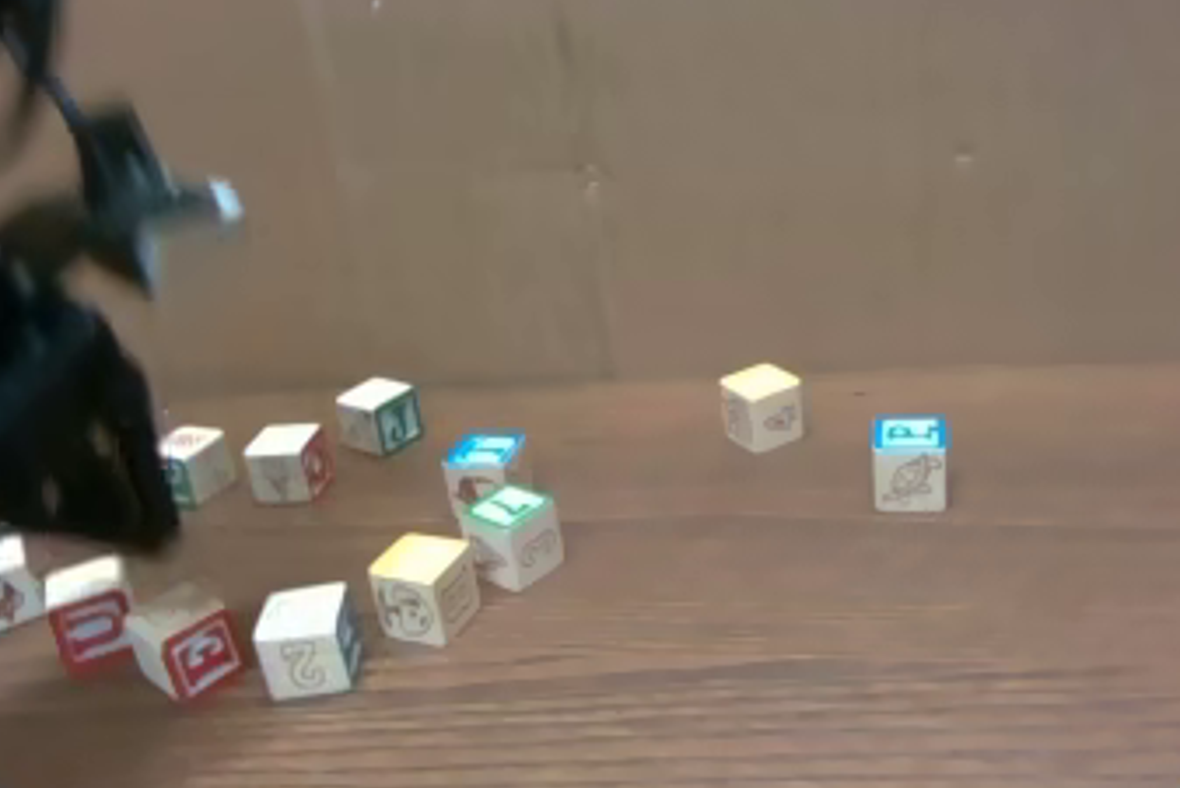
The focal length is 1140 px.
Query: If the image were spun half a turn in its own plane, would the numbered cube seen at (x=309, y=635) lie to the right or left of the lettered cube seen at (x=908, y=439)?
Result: right
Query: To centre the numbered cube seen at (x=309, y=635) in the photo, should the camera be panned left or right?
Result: left
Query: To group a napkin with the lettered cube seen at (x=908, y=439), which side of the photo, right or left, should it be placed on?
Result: right
